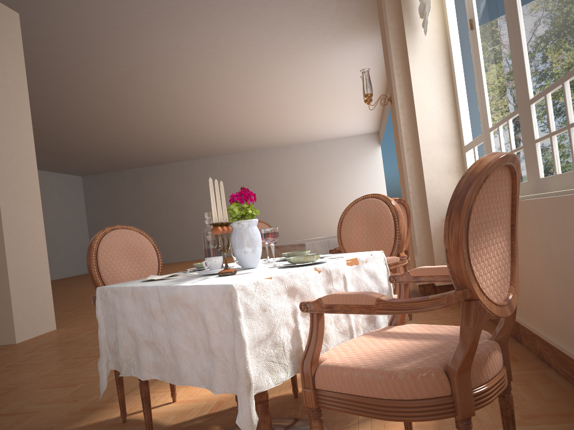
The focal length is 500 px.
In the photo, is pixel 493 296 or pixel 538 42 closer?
pixel 493 296

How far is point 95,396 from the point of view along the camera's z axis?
2.81 m

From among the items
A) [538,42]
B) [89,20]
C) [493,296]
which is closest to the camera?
[493,296]

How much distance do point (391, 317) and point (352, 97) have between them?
1191 centimetres

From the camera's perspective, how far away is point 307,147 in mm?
19227

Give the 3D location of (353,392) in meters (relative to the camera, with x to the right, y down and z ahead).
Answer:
(0.17, 0.44, 1.28)

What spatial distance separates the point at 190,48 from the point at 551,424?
791cm

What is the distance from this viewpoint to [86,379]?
10.5ft

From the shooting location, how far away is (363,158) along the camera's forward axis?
18.9m

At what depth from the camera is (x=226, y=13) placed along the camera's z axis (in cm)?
719

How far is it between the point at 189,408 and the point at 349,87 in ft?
34.8

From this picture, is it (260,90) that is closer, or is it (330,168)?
(260,90)

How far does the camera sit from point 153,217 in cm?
2018

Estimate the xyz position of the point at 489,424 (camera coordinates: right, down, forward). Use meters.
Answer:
(0.74, 0.75, 1.82)

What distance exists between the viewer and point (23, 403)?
112 inches

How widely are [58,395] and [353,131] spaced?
53.0ft

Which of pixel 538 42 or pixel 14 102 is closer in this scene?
pixel 538 42

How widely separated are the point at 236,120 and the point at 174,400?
12.1 metres

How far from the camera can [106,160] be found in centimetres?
1776

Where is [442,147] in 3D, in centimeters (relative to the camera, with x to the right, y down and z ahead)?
(137, -65, 439)

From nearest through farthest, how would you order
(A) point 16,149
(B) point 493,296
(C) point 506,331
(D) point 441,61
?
(B) point 493,296 < (C) point 506,331 < (D) point 441,61 < (A) point 16,149

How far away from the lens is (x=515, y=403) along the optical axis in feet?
6.49

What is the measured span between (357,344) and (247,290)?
0.40m
